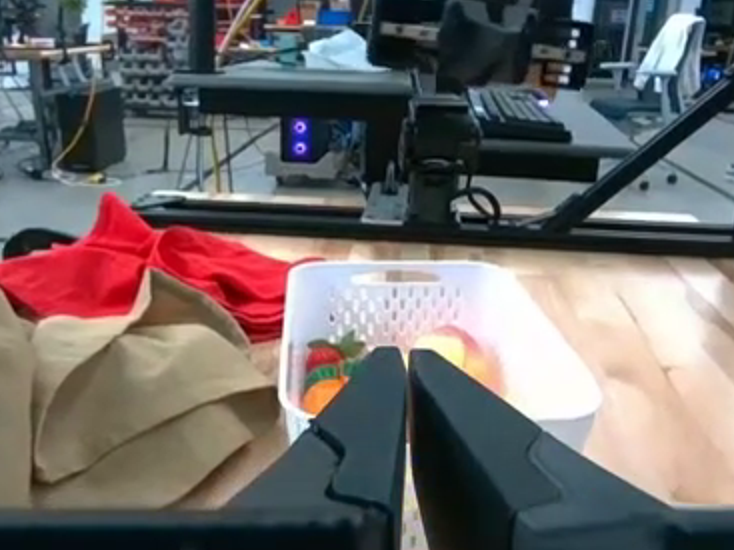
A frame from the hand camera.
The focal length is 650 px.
closer to camera (the spot at (297,159) vs the spot at (13,305)): the spot at (13,305)
closer to camera (the spot at (281,161) vs the spot at (399,439)): the spot at (399,439)
closer to camera (the spot at (209,277) vs the spot at (149,411)): the spot at (149,411)
